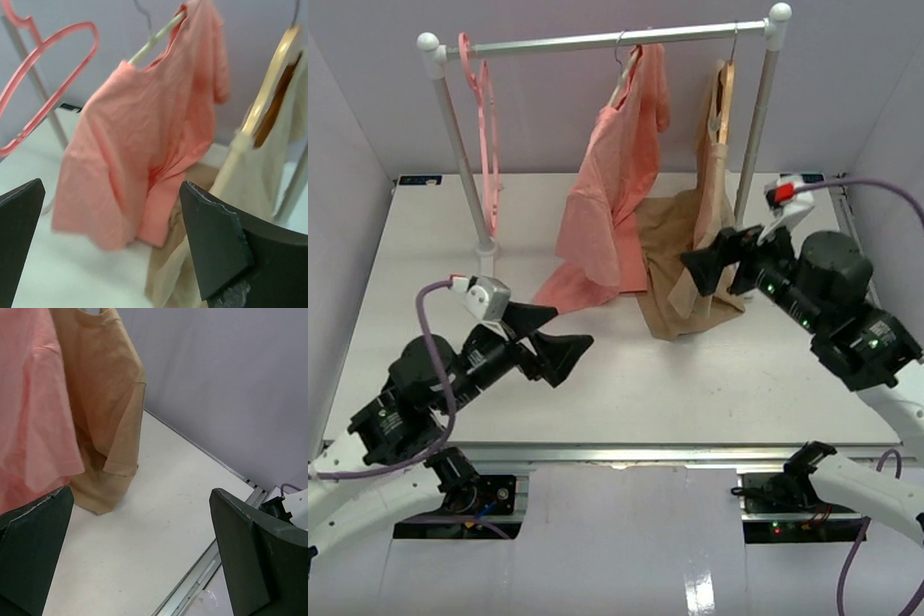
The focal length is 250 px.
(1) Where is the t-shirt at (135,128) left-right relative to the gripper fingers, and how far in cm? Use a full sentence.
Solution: Seen from the wrist camera, the t-shirt at (135,128) is offset from the fingertips by 2.7 cm to the right.
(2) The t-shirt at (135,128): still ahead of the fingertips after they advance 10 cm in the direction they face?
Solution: Yes
